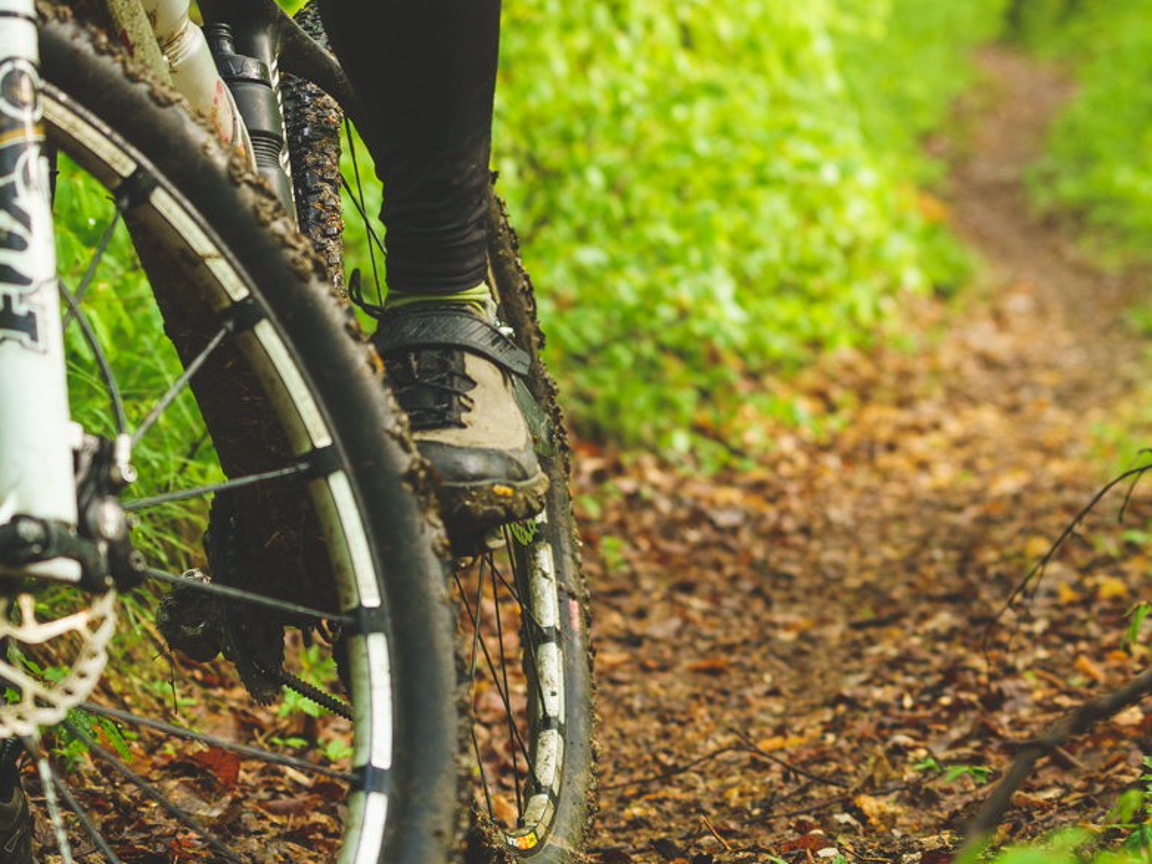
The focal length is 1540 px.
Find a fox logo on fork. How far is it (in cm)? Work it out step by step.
Position in the image: (11, 201)
Edge pixels: (6, 59), (11, 339)
Apparent size = √((11 - 6)² + (339 - 59)²) = 280 px
True size ≈ 14.9 cm
Depth = focal length · true size / apparent size = 1540 · 14.9 / 280 = 82.0 cm
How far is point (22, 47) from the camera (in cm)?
82.5
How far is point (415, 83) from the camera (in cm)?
115.9
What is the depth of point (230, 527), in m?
1.121
